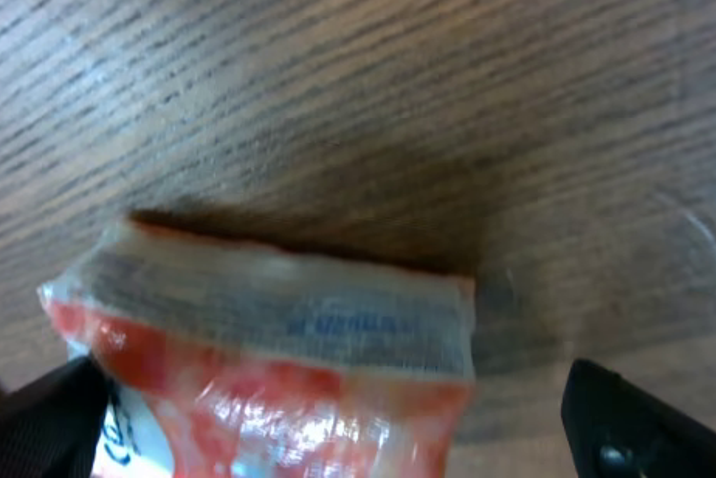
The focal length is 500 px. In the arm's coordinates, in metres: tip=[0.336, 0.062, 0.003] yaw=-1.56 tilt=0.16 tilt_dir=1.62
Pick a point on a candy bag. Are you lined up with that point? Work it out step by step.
Candy bag: pixel (282, 356)
Spot straight below the gripper: (333, 381)
Gap right in the picture ≈ -0.006 m
Gap up in the picture ≈ 0.017 m
Picture right, in the arm's axes = (cos(yaw), sin(yaw)) = (cos(-1.56), sin(-1.56)) = (0.011, -1.000)
Picture up, in the arm's axes = (-sin(yaw), cos(yaw)) = (1.000, 0.011)
Move = gap right × picture right + gap up × picture up = -0.006 × (0.011, -1.000) + 0.017 × (1.000, 0.011) = (0.017, 0.006) m
Goal = tip + move = (0.336, 0.062) + (0.017, 0.006) = (0.353, 0.068) m
Length of the move = √(0.017² + 0.006²) = 0.018 m
Lined up (within 0.02 m)? 0.018 < 0.02, so yes
